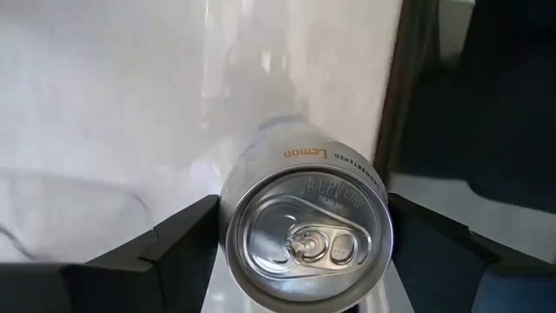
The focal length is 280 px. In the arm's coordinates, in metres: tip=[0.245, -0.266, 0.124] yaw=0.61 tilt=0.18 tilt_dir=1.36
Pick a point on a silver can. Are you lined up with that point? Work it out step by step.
Silver can: at (303, 235)
Where the gripper would land: (306, 207)
Error right in the picture ≈ -0.005 m
Error up in the picture ≈ 0.000 m
Picture right, in the arm's axes = (cos(yaw), sin(yaw)) = (cos(0.61), sin(0.61)) = (0.820, 0.573)
Picture up, in the arm's axes = (-sin(yaw), cos(yaw)) = (-0.573, 0.820)
Move = error right * picture right + error up * picture up = -0.005 * (0.820, 0.573) + 0.000 * (-0.573, 0.820) = (-0.004, -0.003) m
New position = tip + move = (0.245, -0.266) + (-0.004, -0.003) = (0.241, -0.269) m
Length of the move = sqrt((-0.004)^2 + (-0.003)^2) = 0.005 m
Lined up (within 0.02 m)? 0.005 < 0.02, so yes
